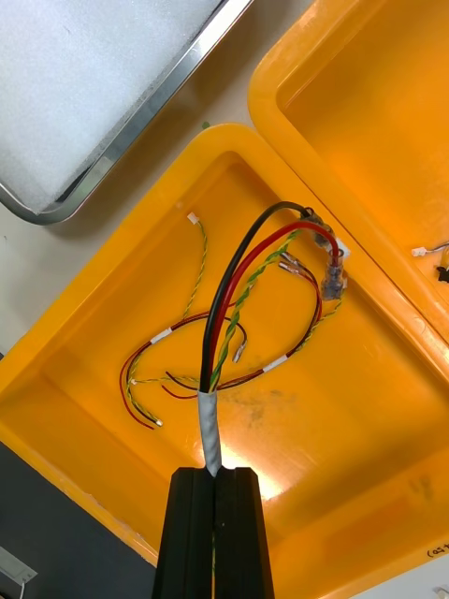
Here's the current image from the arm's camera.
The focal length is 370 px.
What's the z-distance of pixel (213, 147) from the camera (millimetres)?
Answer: ~203mm.
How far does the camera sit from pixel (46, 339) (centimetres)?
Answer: ~26cm.
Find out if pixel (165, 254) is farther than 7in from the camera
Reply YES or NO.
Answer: YES.
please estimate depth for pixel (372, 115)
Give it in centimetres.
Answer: ~24cm.
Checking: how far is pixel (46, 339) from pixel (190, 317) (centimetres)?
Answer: ~11cm.
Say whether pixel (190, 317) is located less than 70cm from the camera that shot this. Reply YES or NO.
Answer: YES.
